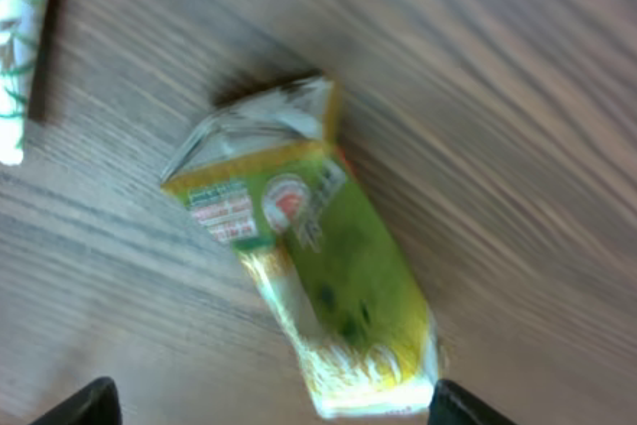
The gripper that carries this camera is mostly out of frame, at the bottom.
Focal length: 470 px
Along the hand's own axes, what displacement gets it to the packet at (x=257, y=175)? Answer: Left 4 mm / up 31 mm / forward 54 mm
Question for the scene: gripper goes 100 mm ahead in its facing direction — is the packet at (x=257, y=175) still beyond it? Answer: Nope
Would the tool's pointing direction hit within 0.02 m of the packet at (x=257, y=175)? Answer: Nope
